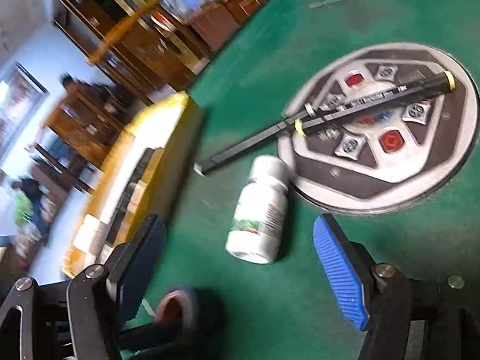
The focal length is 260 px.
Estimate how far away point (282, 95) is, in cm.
30.9
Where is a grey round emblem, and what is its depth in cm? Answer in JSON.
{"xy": [383, 176], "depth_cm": 16.5}
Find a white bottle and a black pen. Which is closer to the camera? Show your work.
White bottle: pixel (261, 211), depth ≈ 18.4 cm
Black pen: pixel (327, 116), depth ≈ 22.1 cm
Compare the depths: 18.4 < 22.1
Closer to the camera: white bottle
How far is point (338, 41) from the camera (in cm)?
30.6
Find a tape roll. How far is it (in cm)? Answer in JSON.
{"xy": [179, 301], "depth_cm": 16.9}
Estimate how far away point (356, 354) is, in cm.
10.1
